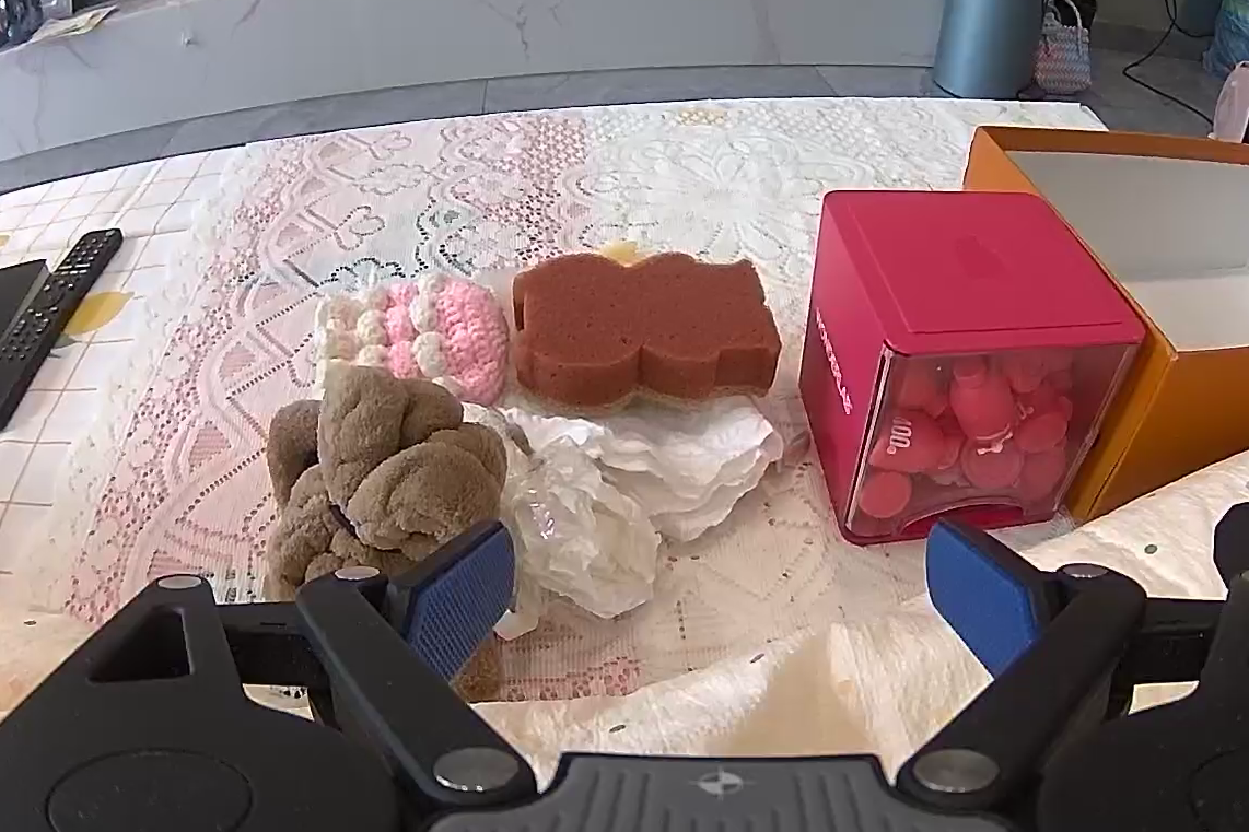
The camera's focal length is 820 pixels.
In the real world, the longest dimension of the rust-brown scalloped sponge @ (645, 325) is about 112mm.
The z-distance from the camera to the rust-brown scalloped sponge @ (645, 325) is 346mm.
Between the pink-and-white crocheted pouch @ (421, 330) and the fuzzy brown plush toy @ (388, 467), the lens is nearest to the fuzzy brown plush toy.
